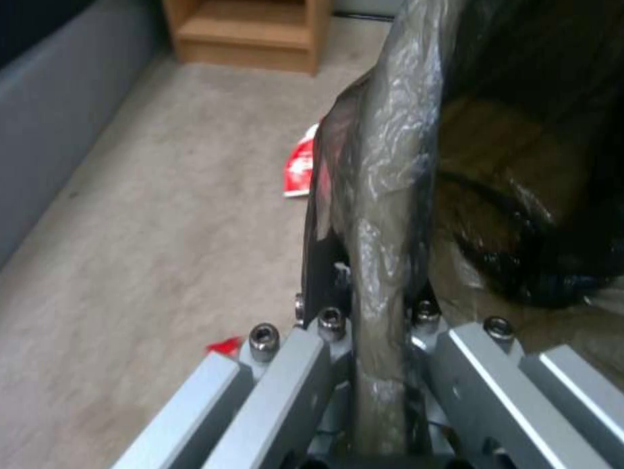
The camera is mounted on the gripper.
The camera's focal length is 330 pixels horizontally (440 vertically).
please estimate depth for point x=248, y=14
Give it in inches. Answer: 36.6in
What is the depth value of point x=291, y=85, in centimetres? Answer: 84.3cm
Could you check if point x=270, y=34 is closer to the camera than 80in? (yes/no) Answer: Yes
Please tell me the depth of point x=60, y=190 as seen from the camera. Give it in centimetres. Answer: 64.9cm
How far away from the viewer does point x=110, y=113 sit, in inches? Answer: 30.5in
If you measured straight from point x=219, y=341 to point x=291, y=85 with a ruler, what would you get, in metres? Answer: 0.551m
